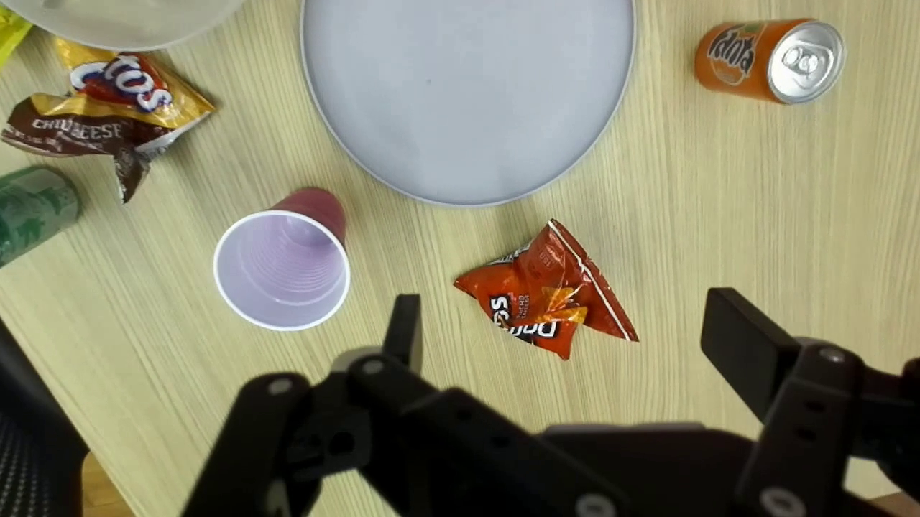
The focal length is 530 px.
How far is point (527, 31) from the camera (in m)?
0.425
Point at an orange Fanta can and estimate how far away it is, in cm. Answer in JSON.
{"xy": [747, 61], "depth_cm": 37.6}
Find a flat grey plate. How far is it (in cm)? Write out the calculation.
Pixel: (468, 93)
Edge pixels: (315, 103), (619, 103)
Apparent span = 619 - 315 = 304 px
Actual span ≈ 25.3 cm
Distance from the camera = focal length · actual span / apparent span = 530 · 25.3 / 304 = 44.1 cm
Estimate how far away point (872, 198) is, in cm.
50.7
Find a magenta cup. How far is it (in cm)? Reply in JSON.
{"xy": [284, 269], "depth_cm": 42.2}
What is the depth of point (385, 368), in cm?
11.6
